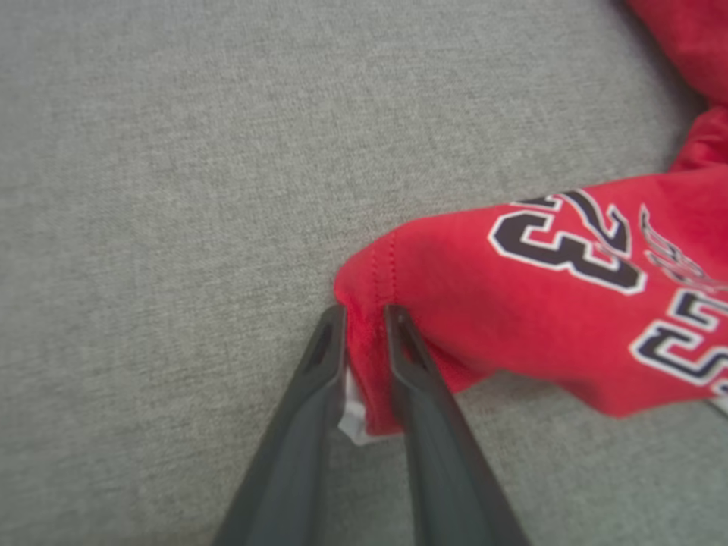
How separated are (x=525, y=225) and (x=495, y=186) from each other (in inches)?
1.84

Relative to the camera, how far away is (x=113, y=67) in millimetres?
135

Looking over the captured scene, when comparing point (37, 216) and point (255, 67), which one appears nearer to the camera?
point (37, 216)

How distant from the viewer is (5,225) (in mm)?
107

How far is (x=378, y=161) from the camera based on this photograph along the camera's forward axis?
126mm

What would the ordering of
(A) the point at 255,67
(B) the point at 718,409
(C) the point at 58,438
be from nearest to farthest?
(C) the point at 58,438
(B) the point at 718,409
(A) the point at 255,67

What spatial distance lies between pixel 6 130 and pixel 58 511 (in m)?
0.118

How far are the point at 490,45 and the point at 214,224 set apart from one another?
13.4 centimetres

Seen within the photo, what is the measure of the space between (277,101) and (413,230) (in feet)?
0.250

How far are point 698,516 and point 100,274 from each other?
0.185 m

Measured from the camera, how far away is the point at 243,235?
11.1 centimetres

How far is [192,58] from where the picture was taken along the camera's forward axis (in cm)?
13.9

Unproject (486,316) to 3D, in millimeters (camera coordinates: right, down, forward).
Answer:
(28, 10, 83)

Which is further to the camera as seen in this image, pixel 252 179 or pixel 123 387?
pixel 252 179

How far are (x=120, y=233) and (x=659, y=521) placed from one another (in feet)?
0.574

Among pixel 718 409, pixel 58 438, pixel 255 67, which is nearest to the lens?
pixel 58 438

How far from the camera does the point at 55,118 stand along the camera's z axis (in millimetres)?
123

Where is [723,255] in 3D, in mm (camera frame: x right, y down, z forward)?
(116, -6, 114)

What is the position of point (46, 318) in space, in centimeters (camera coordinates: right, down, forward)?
(-8.4, 1.2, 9.8)

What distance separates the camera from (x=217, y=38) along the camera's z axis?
14.4 centimetres

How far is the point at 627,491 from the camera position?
0.098 m

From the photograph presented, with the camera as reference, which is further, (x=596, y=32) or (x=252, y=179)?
(x=596, y=32)

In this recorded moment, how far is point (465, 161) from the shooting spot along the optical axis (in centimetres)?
13.0
